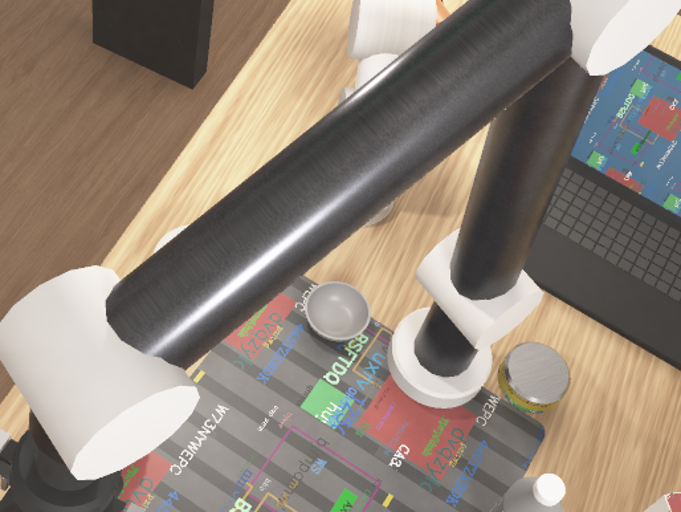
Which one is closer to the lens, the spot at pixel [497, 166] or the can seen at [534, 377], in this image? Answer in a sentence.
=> It's the spot at pixel [497, 166].
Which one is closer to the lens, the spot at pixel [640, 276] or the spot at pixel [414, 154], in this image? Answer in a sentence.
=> It's the spot at pixel [414, 154].
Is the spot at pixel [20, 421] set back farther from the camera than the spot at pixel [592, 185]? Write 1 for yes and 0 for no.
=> 0
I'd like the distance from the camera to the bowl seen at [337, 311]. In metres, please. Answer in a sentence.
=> I'd estimate 1.35 m.
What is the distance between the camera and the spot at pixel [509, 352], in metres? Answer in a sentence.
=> It's roughly 1.33 m from the lens.
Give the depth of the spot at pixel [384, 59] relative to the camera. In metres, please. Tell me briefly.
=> 1.28 m, roughly.
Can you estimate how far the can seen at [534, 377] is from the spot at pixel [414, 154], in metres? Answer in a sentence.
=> I get 0.68 m.
